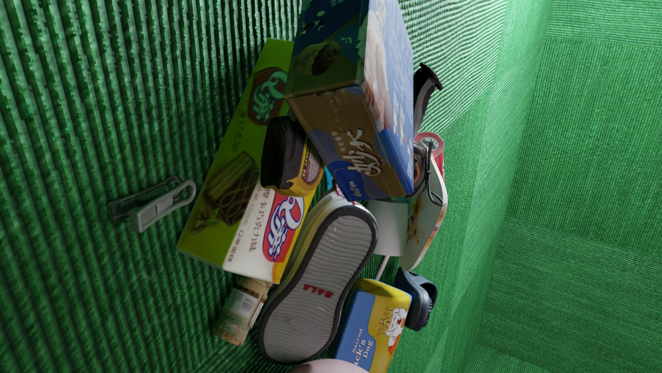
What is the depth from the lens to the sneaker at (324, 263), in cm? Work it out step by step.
Edge pixels: (354, 202), (280, 363)
Real size across the line of sight ≈ 22.9 cm
Apparent size = √((354 − 280)² + (363 − 202)²) = 177 px
Focal length ≈ 470 px
Depth = focal length × real size ÷ apparent size = 470 × 22.9 ÷ 177 = 60.8 cm
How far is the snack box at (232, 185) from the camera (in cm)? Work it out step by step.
Edge pixels: (292, 41), (201, 260)
Real size across the line of sight ≈ 24.5 cm
Apparent size = √((292 − 201)² + (260 − 41)²) = 237 px
Depth = focal length × real size ÷ apparent size = 470 × 24.5 ÷ 237 = 48.6 cm
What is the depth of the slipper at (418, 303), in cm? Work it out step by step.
Edge pixels: (423, 277), (405, 326)
Real size across the line of sight ≈ 10.8 cm
Apparent size = √((423 − 405)² + (326 − 277)²) = 52 px
Depth = focal length × real size ÷ apparent size = 470 × 10.8 ÷ 52 = 97.6 cm
